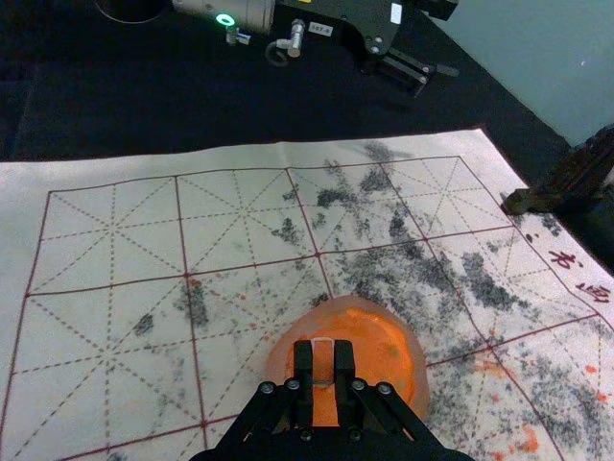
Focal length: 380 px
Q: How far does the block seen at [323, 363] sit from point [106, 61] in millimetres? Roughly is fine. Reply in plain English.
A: It's about 437mm.
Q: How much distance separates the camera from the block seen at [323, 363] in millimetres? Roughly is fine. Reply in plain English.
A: Somewhere near 150mm.
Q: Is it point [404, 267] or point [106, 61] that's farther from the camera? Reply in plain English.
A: The more distant is point [106, 61].
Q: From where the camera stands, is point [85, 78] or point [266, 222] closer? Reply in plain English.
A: Point [266, 222], it seems.
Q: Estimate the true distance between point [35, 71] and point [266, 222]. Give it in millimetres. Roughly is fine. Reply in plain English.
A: About 317mm.
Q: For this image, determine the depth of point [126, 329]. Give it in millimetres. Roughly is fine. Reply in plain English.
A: It's about 237mm away.
